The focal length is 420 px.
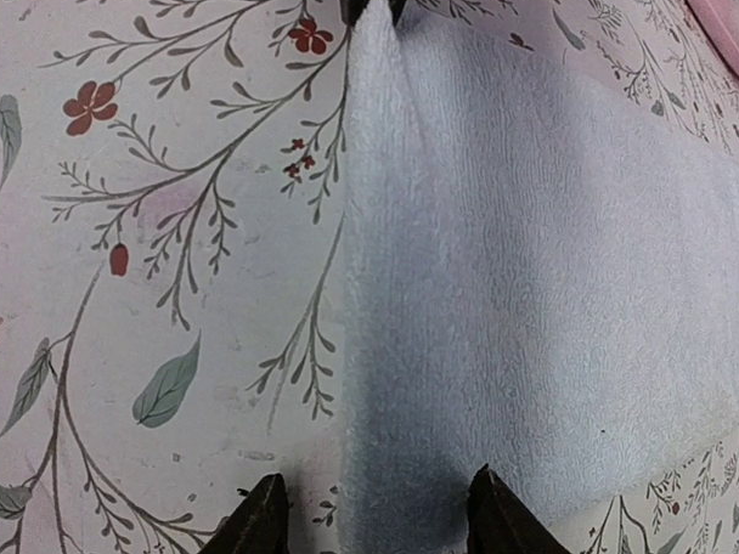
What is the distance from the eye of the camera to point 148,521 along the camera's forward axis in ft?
0.277

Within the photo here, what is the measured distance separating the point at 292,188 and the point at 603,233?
0.391 ft

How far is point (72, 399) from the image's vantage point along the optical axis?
0.083 metres

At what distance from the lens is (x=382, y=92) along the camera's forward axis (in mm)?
111

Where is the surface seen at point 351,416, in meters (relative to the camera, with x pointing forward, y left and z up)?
(0.104, 0.005, -0.036)

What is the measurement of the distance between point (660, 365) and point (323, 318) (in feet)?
0.477

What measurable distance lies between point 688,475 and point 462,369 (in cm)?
17.4

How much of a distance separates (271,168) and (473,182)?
0.208 feet

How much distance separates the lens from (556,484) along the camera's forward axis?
0.121 metres

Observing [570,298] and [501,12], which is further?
[501,12]

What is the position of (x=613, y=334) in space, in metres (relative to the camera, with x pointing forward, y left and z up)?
(0.139, -0.093, -0.022)

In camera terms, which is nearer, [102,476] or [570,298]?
[102,476]

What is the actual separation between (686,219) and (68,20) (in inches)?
11.14

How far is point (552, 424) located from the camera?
12.3 cm

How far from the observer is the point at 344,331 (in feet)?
0.361

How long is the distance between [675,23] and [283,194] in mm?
387

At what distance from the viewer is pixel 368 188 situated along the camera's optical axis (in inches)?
4.30

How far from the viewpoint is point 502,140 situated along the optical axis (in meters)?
0.137

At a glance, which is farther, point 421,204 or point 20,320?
point 421,204

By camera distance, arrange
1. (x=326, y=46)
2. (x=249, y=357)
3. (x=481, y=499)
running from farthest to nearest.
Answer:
(x=326, y=46)
(x=249, y=357)
(x=481, y=499)

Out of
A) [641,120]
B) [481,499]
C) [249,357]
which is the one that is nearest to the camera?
[481,499]

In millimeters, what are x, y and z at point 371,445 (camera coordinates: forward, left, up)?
(103, 0, -44)

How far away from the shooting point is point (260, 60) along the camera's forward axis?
0.376 ft
